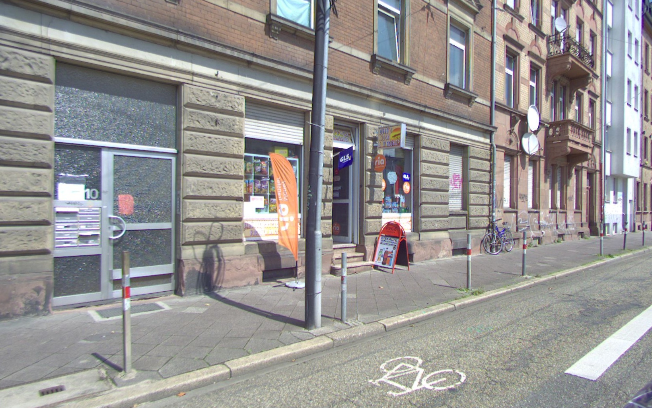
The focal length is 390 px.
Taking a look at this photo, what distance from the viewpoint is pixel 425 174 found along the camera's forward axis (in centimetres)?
1077

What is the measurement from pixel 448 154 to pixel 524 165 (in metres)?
5.39

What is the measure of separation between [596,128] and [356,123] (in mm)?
14085

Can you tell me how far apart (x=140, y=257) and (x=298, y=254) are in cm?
289

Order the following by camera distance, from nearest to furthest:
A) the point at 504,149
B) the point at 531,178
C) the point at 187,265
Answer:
the point at 187,265, the point at 504,149, the point at 531,178

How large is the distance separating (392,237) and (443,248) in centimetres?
280

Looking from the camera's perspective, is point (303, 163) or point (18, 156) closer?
point (18, 156)

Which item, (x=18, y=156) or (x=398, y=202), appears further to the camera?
(x=398, y=202)

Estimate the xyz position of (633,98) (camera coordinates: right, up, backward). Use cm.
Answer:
(1819, 600, -2346)

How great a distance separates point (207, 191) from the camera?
21.7 feet

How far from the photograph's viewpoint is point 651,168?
2943 cm

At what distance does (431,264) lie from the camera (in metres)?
9.99

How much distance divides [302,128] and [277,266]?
278 centimetres

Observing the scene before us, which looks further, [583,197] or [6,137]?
[583,197]

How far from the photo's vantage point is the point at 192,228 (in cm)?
644

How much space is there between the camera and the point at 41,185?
16.8ft

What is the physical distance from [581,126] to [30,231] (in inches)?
750

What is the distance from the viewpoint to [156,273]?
627cm

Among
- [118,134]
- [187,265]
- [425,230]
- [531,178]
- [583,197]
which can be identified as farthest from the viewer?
[583,197]

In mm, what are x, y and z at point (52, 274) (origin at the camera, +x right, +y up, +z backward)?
(-3607, -892, -5177)

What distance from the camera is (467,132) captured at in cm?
1222

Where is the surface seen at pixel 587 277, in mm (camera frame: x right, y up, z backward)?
(6037, -1620, -9133)

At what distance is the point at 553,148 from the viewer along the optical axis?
1634cm
